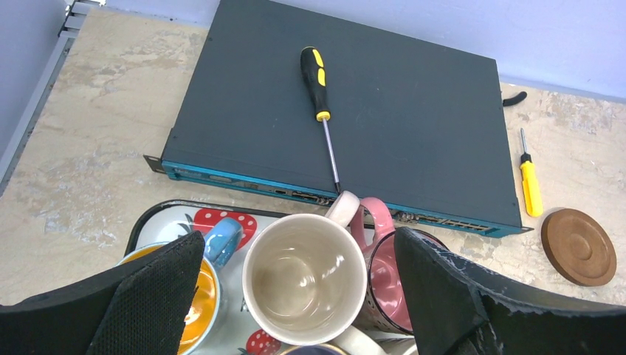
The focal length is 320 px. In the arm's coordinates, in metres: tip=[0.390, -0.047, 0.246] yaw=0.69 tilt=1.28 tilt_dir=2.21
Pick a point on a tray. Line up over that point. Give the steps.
Tray: at (176, 217)
Going straight down, the gripper lands at: (270, 290)
Gap right in the picture ≈ -0.110 m
Gap up in the picture ≈ 0.074 m
Picture right, in the arm's axes = (cos(yaw), sin(yaw)) = (cos(0.69), sin(0.69)) = (0.771, 0.637)
Picture up, in the arm's axes = (-sin(yaw), cos(yaw)) = (-0.637, 0.771)
Move = gap right · picture right + gap up · picture up = -0.110 · (0.771, 0.637) + 0.074 · (-0.637, 0.771) = (-0.132, -0.013) m
New position = tip + move = (0.390, -0.047) + (-0.132, -0.013) = (0.258, -0.060) m
Distance to move = √((-0.132)² + (-0.013)²) = 0.133 m
Lined up already (within 0.02 m)? 0.133 ≥ 0.02, so no
